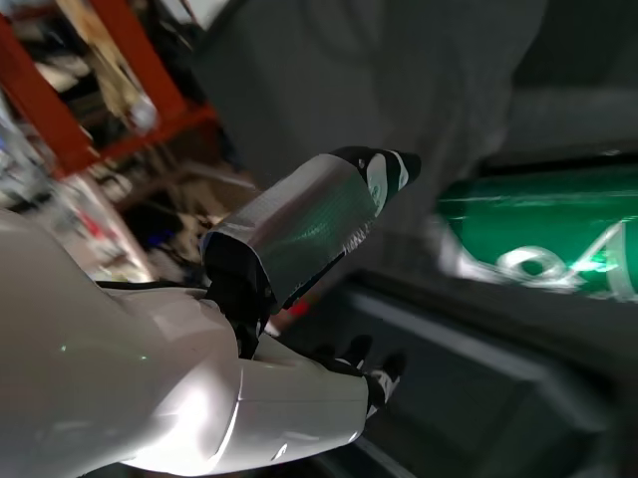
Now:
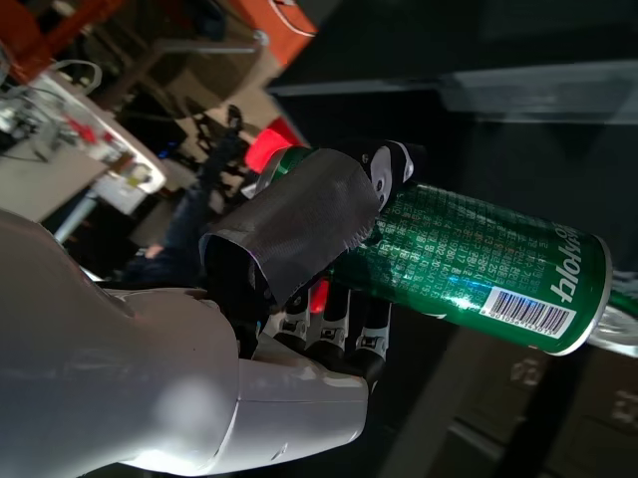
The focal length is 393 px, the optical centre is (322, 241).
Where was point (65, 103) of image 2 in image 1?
[85, 199]
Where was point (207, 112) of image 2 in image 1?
[210, 217]
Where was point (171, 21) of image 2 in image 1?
[204, 144]
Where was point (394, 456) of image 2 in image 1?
out of view
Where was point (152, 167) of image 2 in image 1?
[142, 271]
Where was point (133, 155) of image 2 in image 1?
[125, 254]
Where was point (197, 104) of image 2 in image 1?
[203, 207]
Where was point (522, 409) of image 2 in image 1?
out of view
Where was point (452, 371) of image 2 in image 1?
out of view
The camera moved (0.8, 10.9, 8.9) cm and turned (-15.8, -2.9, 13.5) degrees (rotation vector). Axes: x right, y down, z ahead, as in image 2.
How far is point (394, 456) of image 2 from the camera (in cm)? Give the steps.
Match in image 1: out of view, so can't triangulate
Depth by eye ~ 188.8 cm
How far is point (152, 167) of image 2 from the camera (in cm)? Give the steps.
Match in image 1: (142, 271)
Lens distortion: small
Corrected for the turn = (142, 271) rotated by (15.8, 2.9, -13.5) degrees = (164, 202)
Shift in y = 202 - 167 = 35 px
Pixels from centre = 202 - 241 = -39 px
Depth = (focal length * move down - pixels from centre * move ahead) / shift = (393 * 10.9 - (-39) * 8.9) / 35 = (4283.7 - (-347.1)) / 35 = 4630.8 / 35 = 132.3 cm
